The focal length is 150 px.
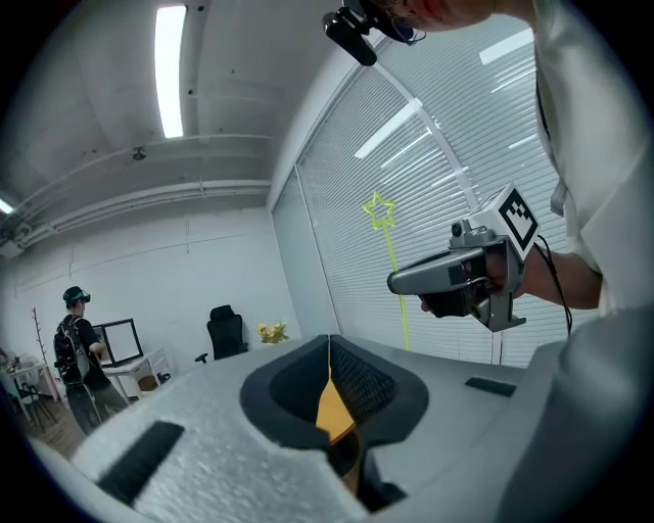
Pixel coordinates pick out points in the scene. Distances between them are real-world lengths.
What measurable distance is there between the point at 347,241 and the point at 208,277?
224.1cm

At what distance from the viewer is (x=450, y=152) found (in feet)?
1.602

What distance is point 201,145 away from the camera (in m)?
1.690

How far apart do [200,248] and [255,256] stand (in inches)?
36.31

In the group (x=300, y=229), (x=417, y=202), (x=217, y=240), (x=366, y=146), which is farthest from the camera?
(x=217, y=240)

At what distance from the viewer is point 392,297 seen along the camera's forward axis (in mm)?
881

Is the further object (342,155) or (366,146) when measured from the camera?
(342,155)

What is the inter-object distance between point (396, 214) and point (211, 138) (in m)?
2.913

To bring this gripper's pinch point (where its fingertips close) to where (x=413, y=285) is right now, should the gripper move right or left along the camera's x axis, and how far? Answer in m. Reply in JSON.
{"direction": "right", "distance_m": 0.104}

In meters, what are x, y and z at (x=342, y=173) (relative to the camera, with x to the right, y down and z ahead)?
(0.111, -0.637, 1.028)

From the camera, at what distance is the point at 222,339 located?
1830 millimetres

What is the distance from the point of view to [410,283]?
0.187 meters

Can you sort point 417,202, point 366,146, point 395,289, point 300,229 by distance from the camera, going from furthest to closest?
point 300,229
point 366,146
point 417,202
point 395,289

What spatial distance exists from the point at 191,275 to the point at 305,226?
1976mm

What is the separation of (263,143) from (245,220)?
1.401m

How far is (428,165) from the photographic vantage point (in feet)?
1.928

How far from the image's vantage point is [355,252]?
3.548ft

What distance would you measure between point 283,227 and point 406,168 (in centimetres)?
179.9

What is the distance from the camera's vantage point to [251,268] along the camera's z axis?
239.2cm

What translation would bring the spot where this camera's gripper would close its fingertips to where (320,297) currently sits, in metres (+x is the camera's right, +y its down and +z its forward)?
(-0.083, 0.340, 1.489)

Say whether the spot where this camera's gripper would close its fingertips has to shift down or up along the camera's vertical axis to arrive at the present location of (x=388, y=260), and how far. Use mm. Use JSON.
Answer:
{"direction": "up", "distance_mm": 51}

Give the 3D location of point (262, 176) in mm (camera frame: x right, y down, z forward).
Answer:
(-1227, -1591, 2560)

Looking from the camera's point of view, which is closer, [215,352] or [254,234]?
[215,352]

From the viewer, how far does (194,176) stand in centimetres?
188.5

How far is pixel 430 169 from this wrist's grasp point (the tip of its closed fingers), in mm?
833

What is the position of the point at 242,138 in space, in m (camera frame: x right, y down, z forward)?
(-1.423, -2.059, 1.992)

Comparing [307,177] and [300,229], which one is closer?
[307,177]
